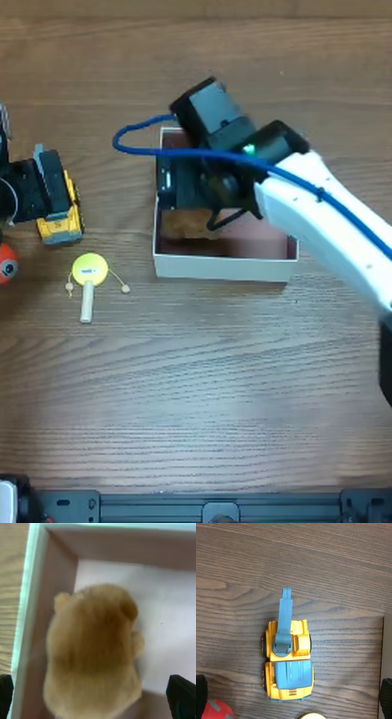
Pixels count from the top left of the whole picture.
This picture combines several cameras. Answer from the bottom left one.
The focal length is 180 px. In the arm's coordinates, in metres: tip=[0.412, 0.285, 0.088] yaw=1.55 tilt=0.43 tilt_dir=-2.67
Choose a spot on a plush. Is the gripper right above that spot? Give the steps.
Plush: pixel (97, 648)
Where the gripper would land: (95, 669)
Error right in the image: about 0.001 m
Error up in the image: about 0.014 m
Image right, in the arm's axes = (cos(yaw), sin(yaw)) = (cos(1.55), sin(1.55)) = (0.021, 1.000)
Image up, in the arm's axes = (-sin(yaw), cos(yaw)) = (-1.000, 0.021)
Move = error right * image right + error up * image up = 0.001 * (0.021, 1.000) + 0.014 * (-1.000, 0.021) = (-0.014, 0.001) m
Target = tip + move = (0.412, 0.285) + (-0.014, 0.001) = (0.398, 0.286) m
Length of the move = sqrt((-0.014)^2 + 0.001^2) = 0.014 m
Lined up (within 0.02 m)? 0.014 < 0.02, so yes
